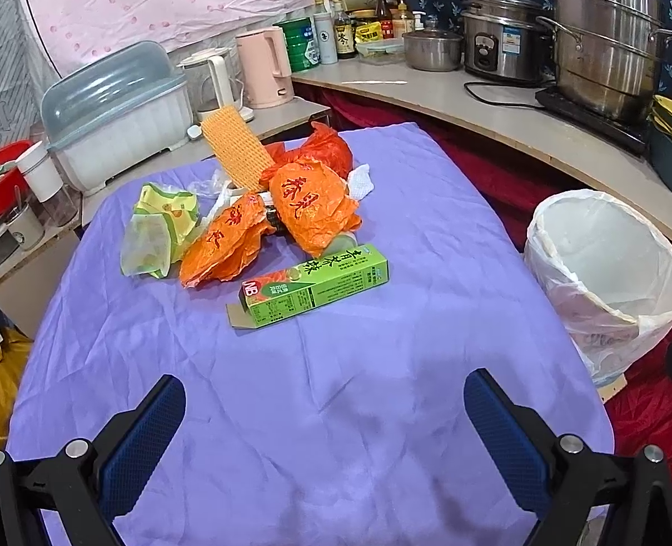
Query: Tell me if point (359, 378) is farther away than point (438, 519).
Options: Yes | No
Result: Yes
Query: What's the distance from my viewpoint to point (53, 216)?
Options: 34.3 centimetres | 58.8 centimetres
Result: 58.8 centimetres
Query: Where along the depth axis is point (478, 82), counting from the camera?
Options: 74.1 centimetres | 44.0 centimetres
Result: 74.1 centimetres
Query: Checking: how far is point (359, 378) from point (129, 433)?
Options: 11.6 centimetres | 2.8 centimetres | 23.8 centimetres | 5.7 centimetres
Result: 23.8 centimetres
Query: How far does point (68, 85) sit from point (207, 354)?
Options: 172.0 centimetres | 369.3 centimetres | 80.1 centimetres
Result: 80.1 centimetres
Query: From where this photo was taken, how far away is point (129, 433)?
Options: 2.1 centimetres | 13.0 centimetres | 3.9 centimetres | 7.1 centimetres
Result: 7.1 centimetres
Query: Kindly provide the distance between point (438, 519) and point (53, 216).
Options: 46.4 centimetres | 24.1 centimetres | 89.3 centimetres
Result: 89.3 centimetres
